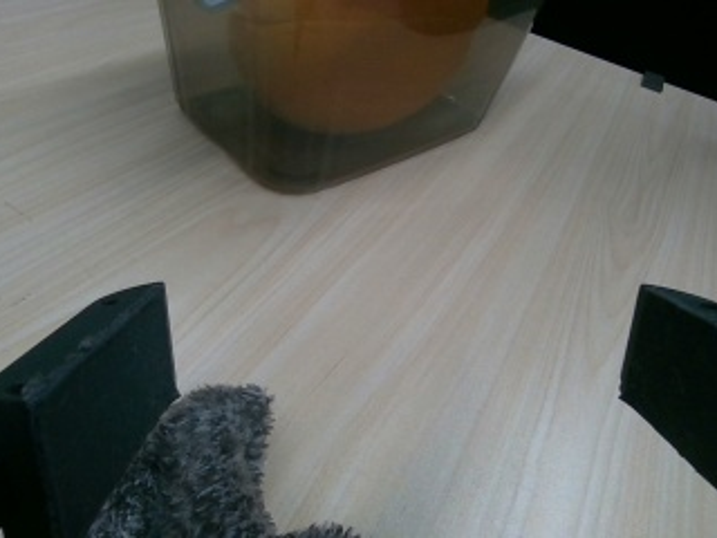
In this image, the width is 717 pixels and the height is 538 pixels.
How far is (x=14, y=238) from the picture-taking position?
0.695ft

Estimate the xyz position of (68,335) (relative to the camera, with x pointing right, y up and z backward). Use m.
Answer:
(-0.042, -0.010, -0.069)

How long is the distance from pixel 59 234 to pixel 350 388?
14.9 cm

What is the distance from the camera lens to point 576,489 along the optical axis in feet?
0.58

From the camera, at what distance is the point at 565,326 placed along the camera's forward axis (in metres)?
0.23

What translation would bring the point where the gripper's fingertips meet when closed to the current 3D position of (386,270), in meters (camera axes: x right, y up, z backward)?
(0.005, 0.007, -0.125)

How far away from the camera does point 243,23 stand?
8.40 inches

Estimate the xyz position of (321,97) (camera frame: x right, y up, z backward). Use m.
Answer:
(-0.017, 0.080, -0.228)

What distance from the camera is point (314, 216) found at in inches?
10.13

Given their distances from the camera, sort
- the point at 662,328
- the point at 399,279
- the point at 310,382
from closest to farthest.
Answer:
the point at 662,328 < the point at 310,382 < the point at 399,279

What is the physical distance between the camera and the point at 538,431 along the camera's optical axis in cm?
19.0

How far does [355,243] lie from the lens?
0.25m

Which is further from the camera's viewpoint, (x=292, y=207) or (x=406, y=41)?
(x=292, y=207)

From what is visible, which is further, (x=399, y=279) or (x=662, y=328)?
(x=399, y=279)

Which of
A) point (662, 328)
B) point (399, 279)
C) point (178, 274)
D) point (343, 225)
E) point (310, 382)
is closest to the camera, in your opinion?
point (662, 328)

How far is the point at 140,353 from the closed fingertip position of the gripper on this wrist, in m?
0.06

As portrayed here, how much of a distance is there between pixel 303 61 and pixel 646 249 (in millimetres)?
225

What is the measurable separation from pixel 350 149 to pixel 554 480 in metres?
0.18

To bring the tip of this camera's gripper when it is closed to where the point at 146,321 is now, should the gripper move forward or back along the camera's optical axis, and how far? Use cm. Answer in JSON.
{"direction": "back", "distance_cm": 3.6}

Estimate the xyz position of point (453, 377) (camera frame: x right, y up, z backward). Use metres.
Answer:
(0.039, -0.045, -0.201)

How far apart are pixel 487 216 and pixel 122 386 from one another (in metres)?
0.25

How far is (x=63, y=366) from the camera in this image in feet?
0.20

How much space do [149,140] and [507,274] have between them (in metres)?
0.21

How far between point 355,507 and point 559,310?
0.464 feet

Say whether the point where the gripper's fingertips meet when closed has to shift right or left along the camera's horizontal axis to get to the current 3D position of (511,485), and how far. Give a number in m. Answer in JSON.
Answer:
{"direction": "right", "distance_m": 0.046}

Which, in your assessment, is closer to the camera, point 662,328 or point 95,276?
point 662,328

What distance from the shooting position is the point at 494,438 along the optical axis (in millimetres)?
185
